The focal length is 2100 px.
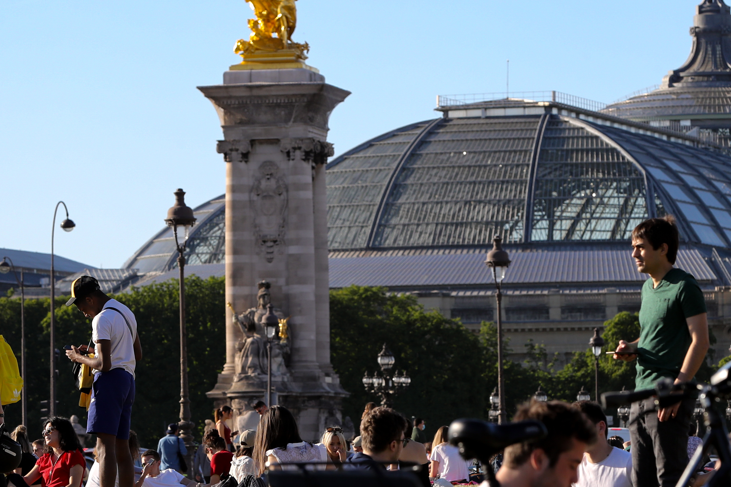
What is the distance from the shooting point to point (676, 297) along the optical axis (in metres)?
11.7

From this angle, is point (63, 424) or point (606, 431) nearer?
point (606, 431)

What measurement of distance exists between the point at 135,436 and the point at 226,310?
2701 cm

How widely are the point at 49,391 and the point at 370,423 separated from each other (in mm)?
66685

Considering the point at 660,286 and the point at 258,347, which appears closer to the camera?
the point at 660,286

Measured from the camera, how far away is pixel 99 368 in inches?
648

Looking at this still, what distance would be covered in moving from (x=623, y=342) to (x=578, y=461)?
153 inches

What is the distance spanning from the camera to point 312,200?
151 ft

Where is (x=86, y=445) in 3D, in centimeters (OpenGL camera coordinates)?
(-587, -425, -4430)

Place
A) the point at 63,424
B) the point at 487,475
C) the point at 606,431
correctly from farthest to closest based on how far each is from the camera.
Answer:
the point at 63,424 > the point at 606,431 > the point at 487,475

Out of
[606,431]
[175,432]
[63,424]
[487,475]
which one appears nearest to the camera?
[487,475]

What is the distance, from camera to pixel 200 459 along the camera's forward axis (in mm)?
29568

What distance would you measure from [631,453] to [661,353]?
3.15ft

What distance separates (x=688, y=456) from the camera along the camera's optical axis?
13497 millimetres

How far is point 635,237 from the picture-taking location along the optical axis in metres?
11.8

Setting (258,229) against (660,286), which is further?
(258,229)

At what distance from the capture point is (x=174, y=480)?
89.2 feet

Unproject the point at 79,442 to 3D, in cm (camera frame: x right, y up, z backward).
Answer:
(-301, -210, -2218)

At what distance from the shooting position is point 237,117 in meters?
45.8

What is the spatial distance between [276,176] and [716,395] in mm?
38877

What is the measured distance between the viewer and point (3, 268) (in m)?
72.9

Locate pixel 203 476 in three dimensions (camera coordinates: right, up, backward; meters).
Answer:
(-2.18, -3.14, -28.25)

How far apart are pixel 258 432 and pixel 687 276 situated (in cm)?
428
